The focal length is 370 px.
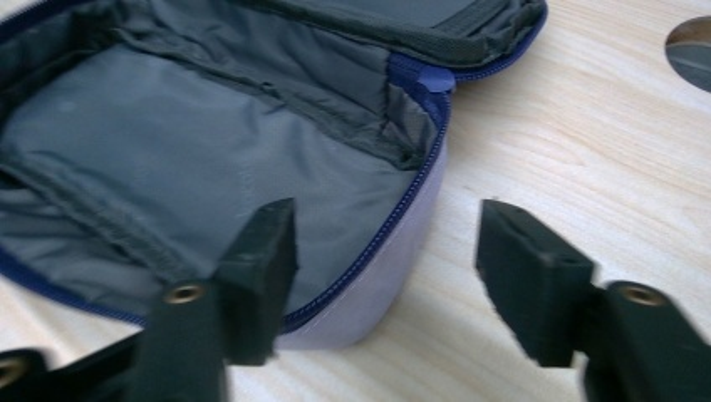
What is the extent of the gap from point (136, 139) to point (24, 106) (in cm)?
7.8

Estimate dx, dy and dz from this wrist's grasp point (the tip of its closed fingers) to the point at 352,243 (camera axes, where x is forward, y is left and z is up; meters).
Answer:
(0.037, 0.010, -0.011)

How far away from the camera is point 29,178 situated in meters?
0.177

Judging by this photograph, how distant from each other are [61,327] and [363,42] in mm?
170

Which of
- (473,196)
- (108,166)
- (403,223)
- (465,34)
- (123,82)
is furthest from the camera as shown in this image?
(123,82)

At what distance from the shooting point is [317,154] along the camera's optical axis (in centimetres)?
16.6

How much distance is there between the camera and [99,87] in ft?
0.658

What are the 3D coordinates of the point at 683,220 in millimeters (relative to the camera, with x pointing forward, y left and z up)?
(140, -127, -8)

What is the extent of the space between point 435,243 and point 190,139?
12.7 cm

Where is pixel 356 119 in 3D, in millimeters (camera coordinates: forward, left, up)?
(166, -1, 37)

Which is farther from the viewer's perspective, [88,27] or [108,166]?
[88,27]

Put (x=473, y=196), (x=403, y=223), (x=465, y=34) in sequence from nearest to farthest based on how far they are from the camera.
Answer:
(x=403, y=223) < (x=465, y=34) < (x=473, y=196)

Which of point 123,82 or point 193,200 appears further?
point 123,82

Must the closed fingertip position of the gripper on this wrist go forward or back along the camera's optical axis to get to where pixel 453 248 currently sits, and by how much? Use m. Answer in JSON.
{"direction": "forward", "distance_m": 0.033}

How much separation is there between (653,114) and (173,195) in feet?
0.714

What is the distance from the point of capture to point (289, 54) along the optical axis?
6.89 inches

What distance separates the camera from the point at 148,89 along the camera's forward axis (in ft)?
0.641

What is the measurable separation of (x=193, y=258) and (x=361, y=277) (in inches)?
3.16

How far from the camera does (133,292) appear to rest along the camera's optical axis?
0.460 ft

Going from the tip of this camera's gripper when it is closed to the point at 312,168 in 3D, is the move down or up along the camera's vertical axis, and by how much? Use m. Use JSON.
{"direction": "up", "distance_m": 0.021}

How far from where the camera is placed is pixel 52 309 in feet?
0.501

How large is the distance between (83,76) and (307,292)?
0.611 feet

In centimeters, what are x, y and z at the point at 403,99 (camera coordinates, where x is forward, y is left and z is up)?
(14.7, -1.9, 4.1)

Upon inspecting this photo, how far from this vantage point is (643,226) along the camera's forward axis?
0.463 ft

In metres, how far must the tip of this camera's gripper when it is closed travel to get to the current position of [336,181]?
0.053

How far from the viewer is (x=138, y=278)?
144mm

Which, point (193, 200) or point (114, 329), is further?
point (193, 200)
